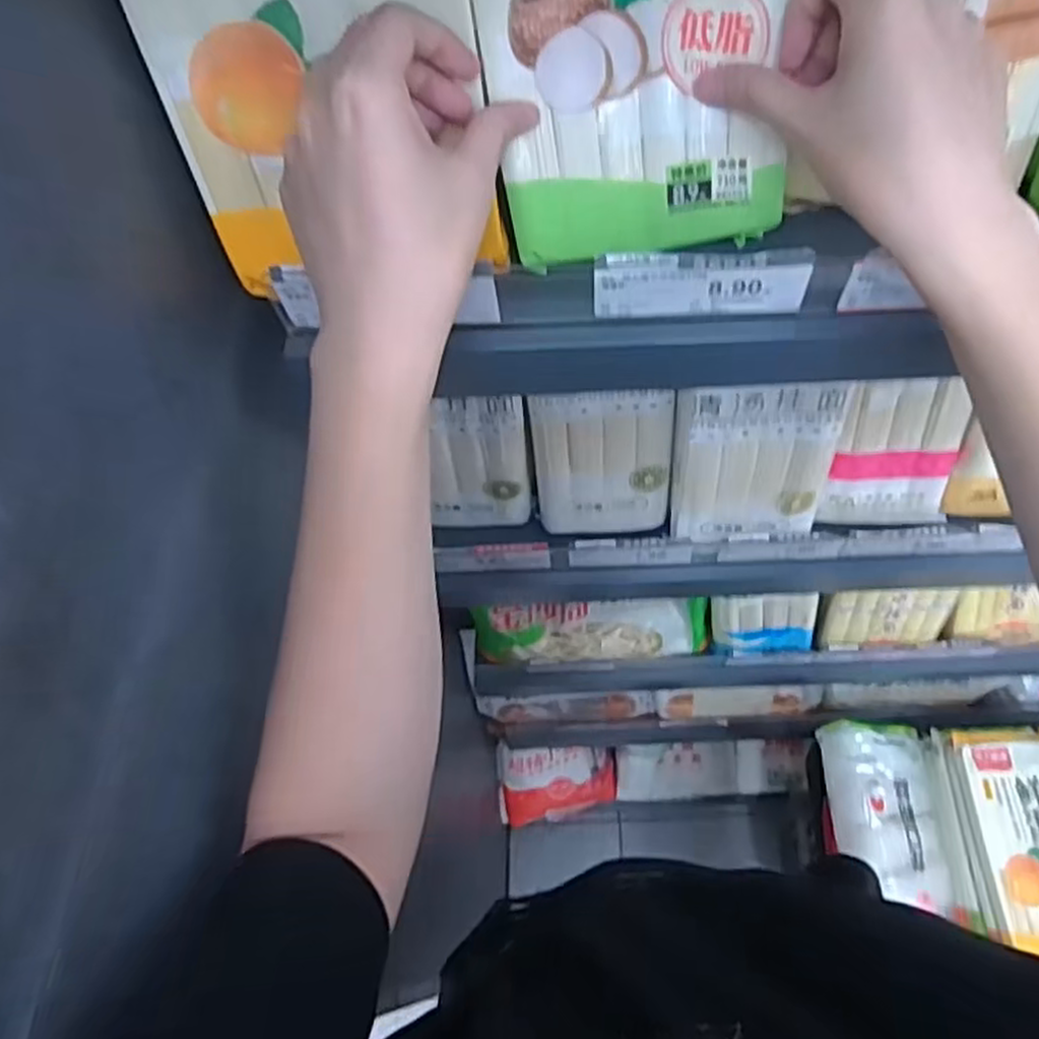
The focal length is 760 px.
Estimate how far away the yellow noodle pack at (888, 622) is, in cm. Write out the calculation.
Opposite edges: (820, 622), (952, 616)
Actual size ≈ 14.8 cm
Apparent size = sqrt((952 - 820)^2 + (622 - 616)^2) = 132 px
Distance from the camera = focal length * actual size / apparent size = 760 * 14.8 / 132 = 85.2 cm
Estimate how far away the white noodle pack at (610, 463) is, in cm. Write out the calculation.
Opposite edges: (533, 462), (671, 462)
Actual size ≈ 10.7 cm
Apparent size = 671 - 533 = 138 px
Distance from the camera = focal length * actual size / apparent size = 760 * 10.7 / 138 = 58.9 cm
